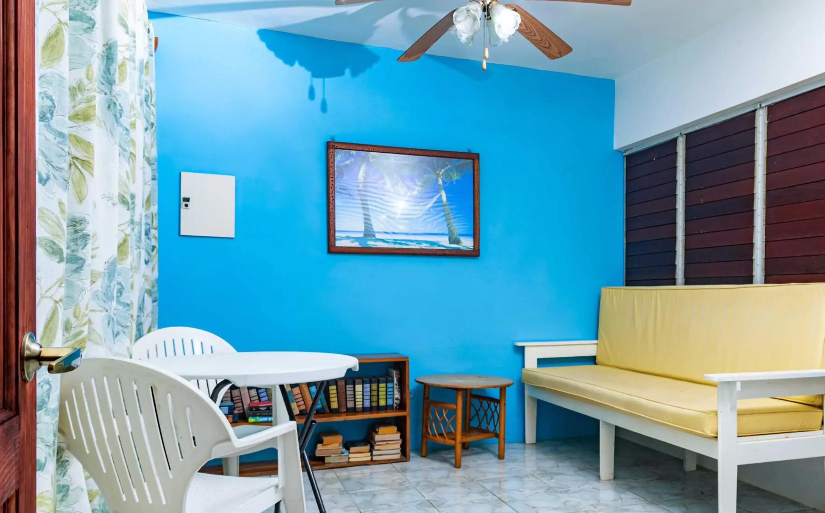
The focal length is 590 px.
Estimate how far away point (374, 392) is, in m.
3.574
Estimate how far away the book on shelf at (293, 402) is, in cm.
338.1
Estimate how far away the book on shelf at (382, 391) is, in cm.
359.2
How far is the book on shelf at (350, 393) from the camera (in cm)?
352.1
